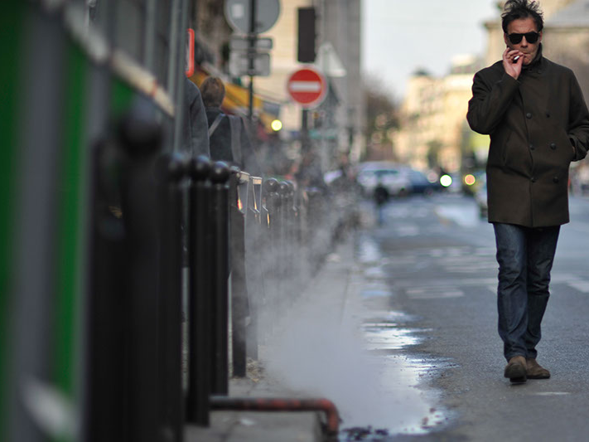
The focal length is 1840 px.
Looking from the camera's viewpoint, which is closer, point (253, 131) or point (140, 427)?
point (140, 427)

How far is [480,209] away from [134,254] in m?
52.1

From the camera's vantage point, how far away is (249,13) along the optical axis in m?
19.7

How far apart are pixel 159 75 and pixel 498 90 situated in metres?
3.23

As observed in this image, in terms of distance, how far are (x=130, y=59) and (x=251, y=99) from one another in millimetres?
15278

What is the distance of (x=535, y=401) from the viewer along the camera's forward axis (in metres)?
8.14

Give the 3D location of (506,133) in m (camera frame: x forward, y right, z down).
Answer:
(9.07, 1.05, -0.43)

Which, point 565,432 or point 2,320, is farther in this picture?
point 565,432

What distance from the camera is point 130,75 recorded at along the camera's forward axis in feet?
16.3

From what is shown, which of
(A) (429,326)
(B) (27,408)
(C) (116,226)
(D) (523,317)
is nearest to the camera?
(B) (27,408)

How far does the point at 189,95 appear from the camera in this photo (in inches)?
429

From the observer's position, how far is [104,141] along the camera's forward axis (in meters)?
4.16

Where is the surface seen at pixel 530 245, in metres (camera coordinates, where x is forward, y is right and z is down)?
(9.13, 1.18, 0.12)

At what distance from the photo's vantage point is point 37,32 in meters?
3.62

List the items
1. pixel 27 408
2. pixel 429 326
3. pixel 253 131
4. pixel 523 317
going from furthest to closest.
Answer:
pixel 253 131 → pixel 429 326 → pixel 523 317 → pixel 27 408

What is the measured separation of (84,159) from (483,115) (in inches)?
198

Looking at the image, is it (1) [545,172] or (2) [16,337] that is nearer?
(2) [16,337]

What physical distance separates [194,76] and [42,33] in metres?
26.7

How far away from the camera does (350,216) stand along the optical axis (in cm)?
3765

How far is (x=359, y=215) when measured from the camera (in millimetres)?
43327

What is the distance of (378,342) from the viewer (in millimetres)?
11550

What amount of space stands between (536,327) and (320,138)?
1176 inches

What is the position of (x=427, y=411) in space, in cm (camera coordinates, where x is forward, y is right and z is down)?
(783, 57, 81)
